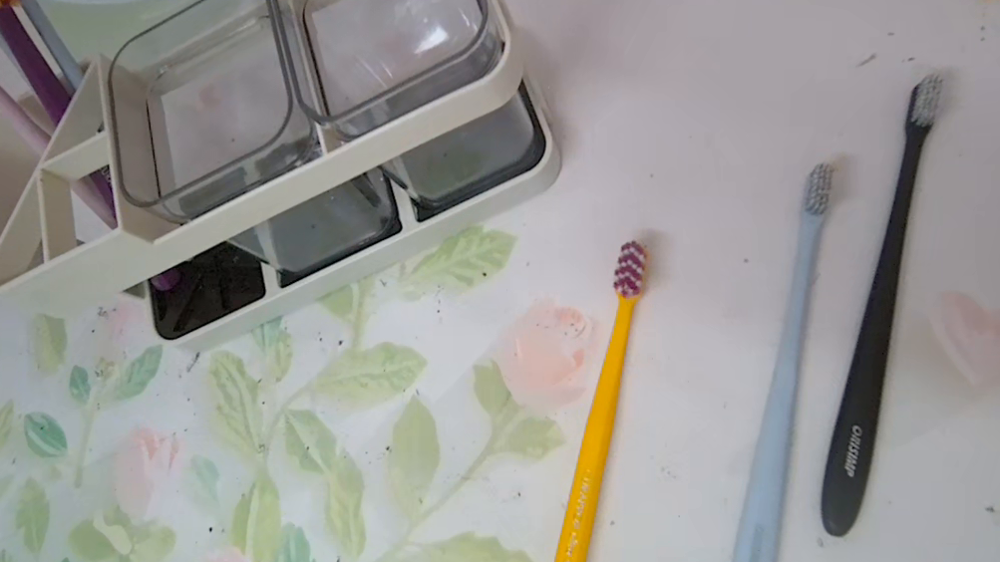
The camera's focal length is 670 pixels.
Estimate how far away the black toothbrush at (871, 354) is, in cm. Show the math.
Actual size ≈ 18.7 cm
Endpoints: (834, 535), (930, 75)
Size in pixels = √((930 − 834)² + (535 − 75)²) = 470 px
Distance from the camera = focal length × actual size / size in pixels = 670 × 18.7 / 470 = 26.7 cm
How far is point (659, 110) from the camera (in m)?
0.329
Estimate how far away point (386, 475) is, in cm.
32.0
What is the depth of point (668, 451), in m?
0.291
